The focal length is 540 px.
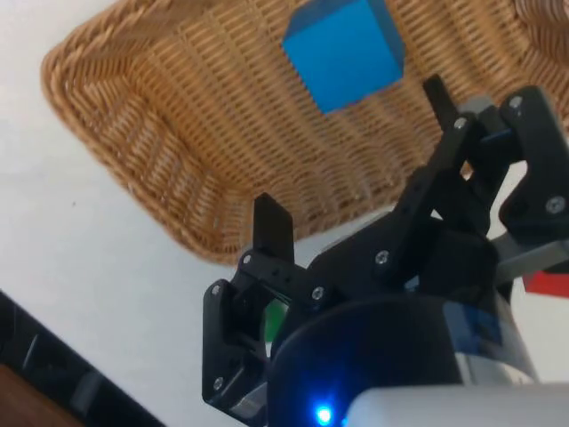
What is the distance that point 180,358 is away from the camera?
623 mm

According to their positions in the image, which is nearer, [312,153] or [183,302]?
[312,153]

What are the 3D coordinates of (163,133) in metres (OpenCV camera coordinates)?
(-0.090, -0.065, 0.394)

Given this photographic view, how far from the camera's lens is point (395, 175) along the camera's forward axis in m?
0.352

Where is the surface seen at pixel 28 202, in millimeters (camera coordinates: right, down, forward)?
(-233, -19, 492)

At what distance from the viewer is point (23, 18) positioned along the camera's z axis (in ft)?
1.227

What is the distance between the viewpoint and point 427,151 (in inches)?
13.71

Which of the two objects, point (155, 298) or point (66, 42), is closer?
point (66, 42)

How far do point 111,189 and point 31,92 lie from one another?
0.323 ft

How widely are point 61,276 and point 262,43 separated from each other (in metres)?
0.343

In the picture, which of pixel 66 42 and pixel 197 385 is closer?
pixel 66 42

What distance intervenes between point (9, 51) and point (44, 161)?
0.317 feet

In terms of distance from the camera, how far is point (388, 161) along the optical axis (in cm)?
36.1

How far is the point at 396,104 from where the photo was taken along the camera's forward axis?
36.3 cm

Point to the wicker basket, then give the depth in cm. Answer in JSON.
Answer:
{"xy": [132, 151], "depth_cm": 37.4}

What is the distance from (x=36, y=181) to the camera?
18.66 inches

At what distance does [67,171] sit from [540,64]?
367mm

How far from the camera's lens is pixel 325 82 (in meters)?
0.266

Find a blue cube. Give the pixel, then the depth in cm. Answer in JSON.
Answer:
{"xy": [342, 52], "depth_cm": 25.4}
